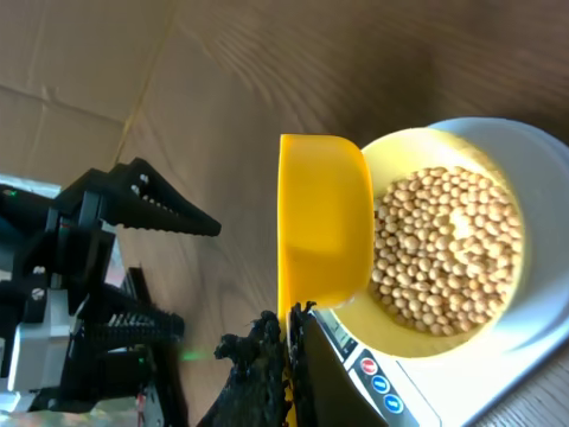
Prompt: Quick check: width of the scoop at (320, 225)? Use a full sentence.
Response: A grasp on the scoop at (320, 225) requires a jaw opening of about 3.1 centimeters.

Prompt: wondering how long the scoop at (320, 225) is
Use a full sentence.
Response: Taking its longest dimension, the scoop at (320, 225) measures about 5.9 centimeters.

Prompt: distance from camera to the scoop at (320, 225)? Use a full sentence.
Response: The depth at the scoop at (320, 225) is 12.0 centimeters.

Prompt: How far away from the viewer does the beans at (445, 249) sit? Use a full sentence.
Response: The beans at (445, 249) lie at roughly 21.1 centimeters from the camera.

